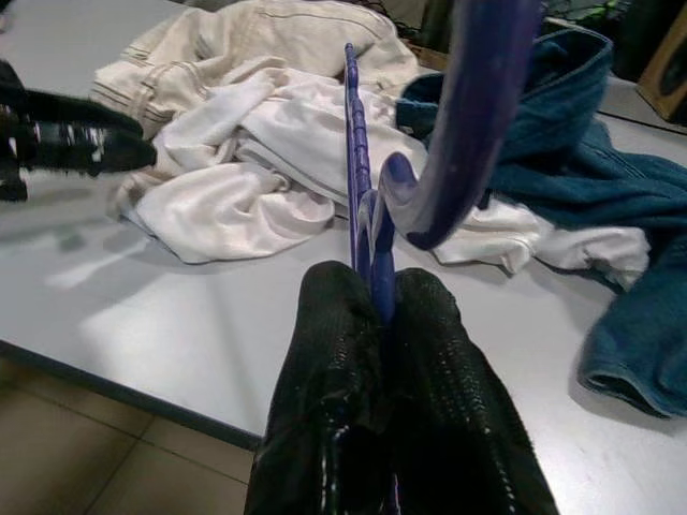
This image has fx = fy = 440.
In the real scene, the spot at pixel (592, 270) and the spot at pixel (155, 494) are separated by 860 mm, point to point.
The camera sees the spot at pixel (68, 308) at a depth of 230 mm.
Looking at the spot at pixel (155, 494) and the spot at pixel (209, 383), what sits nearer the lens is the spot at pixel (209, 383).
Looking through the camera, the spot at pixel (592, 270) is about 334 mm away.
The spot at pixel (371, 278) and the spot at pixel (209, 383) sit about 157 mm from each other.
Comparing how far the spot at pixel (339, 241) and the spot at pixel (371, 278) are from the camera, the farther is the spot at pixel (339, 241).
From the viewpoint of this photo, the spot at pixel (305, 255) is 293 mm away.
From the spot at pixel (339, 241) to the spot at pixel (305, 255) it is 31 mm.
